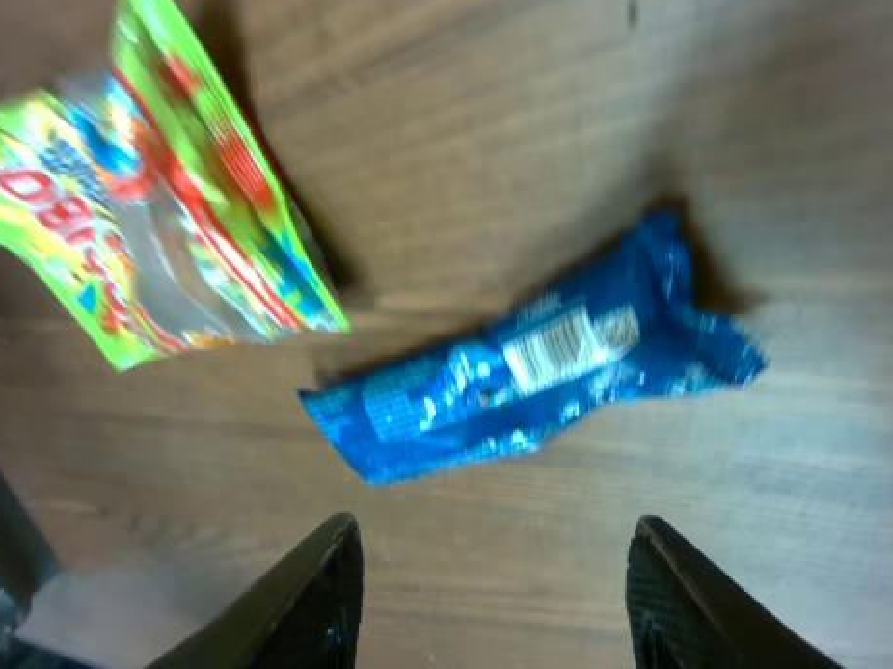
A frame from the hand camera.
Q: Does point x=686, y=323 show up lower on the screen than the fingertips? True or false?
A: False.
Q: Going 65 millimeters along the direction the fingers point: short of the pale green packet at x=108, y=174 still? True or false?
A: True.
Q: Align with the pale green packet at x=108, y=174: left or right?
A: left
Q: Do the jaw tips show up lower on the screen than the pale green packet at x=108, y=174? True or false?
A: True.
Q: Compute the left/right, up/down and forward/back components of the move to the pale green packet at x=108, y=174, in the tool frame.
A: 135 millimeters left, 27 millimeters up, 147 millimeters forward.
